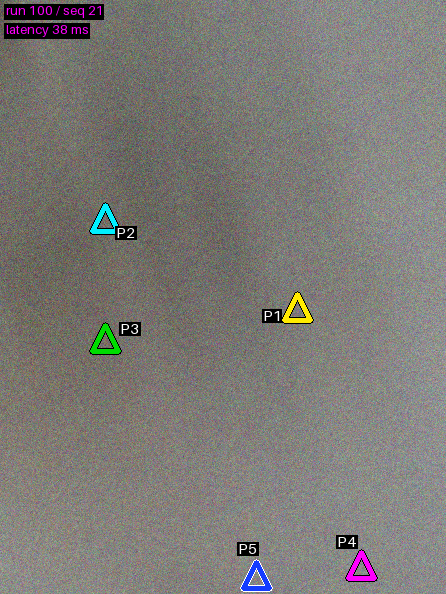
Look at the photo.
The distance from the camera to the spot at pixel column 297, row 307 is 522 millimeters.
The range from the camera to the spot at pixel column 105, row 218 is 576 millimeters.
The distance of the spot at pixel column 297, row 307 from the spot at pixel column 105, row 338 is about 150 millimeters.
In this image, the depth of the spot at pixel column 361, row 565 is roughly 494 millimeters.
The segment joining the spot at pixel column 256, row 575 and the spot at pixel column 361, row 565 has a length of 75 millimeters.
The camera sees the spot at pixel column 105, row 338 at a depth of 569 millimeters.
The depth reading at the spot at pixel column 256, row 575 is 518 millimeters.
